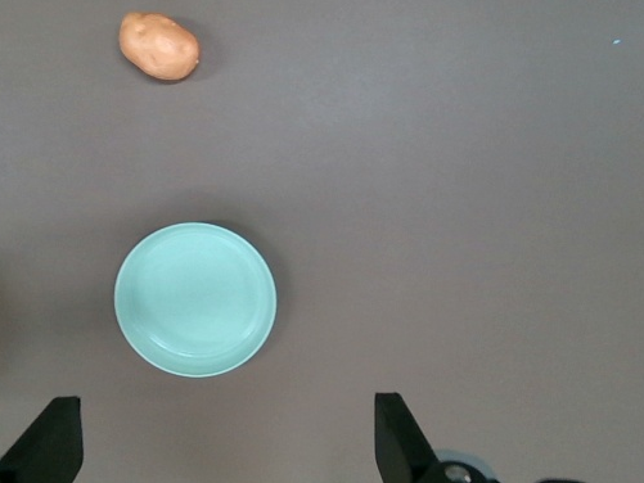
The plate less wide than 10 cm? Answer in JSON.

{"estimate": false}

